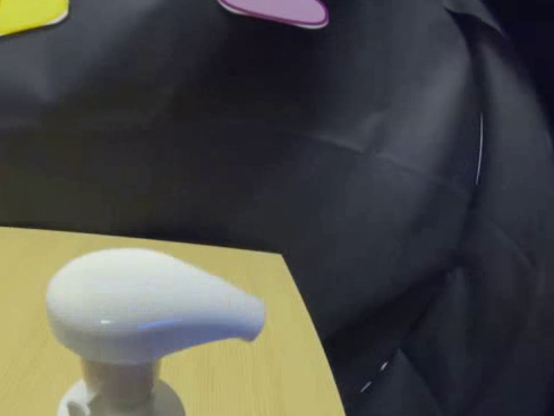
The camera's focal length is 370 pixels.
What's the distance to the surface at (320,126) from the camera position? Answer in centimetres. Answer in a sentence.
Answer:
I'd estimate 52.8 centimetres.
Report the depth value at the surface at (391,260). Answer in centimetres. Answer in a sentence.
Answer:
The depth is 62.8 centimetres.
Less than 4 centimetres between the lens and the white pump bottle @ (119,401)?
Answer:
No.
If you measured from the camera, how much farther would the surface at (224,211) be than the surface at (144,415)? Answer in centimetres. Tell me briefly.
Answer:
About 46.0 centimetres.
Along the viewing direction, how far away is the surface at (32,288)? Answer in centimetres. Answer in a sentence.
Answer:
I'd estimate 35.4 centimetres.
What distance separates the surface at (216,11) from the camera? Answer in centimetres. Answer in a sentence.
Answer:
The depth is 43.9 centimetres.
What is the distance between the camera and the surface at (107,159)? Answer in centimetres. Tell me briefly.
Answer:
48.9 centimetres or so.
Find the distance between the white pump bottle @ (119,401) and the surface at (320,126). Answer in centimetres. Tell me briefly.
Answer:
50.2 centimetres or so.
